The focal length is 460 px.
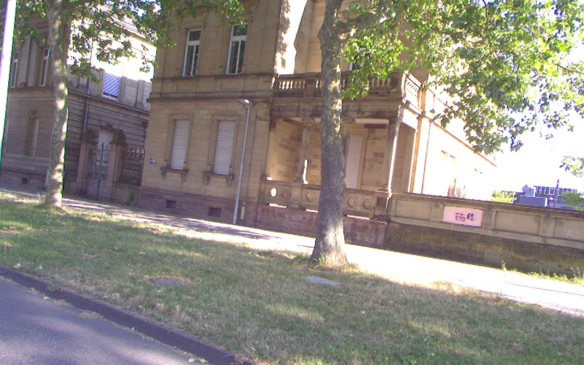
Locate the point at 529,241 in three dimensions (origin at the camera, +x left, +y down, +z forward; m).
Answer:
(-6.44, 1.53, 11.93)

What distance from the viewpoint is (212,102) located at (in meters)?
18.9

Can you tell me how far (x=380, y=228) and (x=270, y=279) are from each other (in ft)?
24.4

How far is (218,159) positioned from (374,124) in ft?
21.0

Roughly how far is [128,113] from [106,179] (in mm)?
4054

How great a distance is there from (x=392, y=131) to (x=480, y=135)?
20.7ft

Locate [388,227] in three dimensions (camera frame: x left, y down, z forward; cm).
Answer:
(-305, 135, 1421)

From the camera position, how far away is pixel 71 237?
963 centimetres

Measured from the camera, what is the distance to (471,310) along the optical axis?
6.57 meters

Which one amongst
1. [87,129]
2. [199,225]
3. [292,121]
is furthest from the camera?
[87,129]

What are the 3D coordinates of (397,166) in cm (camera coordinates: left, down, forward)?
(-375, -53, 1611)

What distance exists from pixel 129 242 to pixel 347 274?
464 cm

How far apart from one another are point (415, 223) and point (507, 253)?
2.79m

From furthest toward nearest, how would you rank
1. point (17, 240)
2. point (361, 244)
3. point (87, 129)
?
point (87, 129) > point (361, 244) > point (17, 240)

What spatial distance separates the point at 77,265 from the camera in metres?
7.15

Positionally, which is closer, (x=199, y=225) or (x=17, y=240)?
(x=17, y=240)

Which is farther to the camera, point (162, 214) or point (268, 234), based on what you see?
point (162, 214)

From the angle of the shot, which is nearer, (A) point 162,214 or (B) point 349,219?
(B) point 349,219

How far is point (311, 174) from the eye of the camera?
59.9 feet

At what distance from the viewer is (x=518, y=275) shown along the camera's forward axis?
11.3 m

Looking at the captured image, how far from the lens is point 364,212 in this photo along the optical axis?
1472 cm

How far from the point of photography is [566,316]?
21.7 ft

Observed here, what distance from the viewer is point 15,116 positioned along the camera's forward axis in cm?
2835
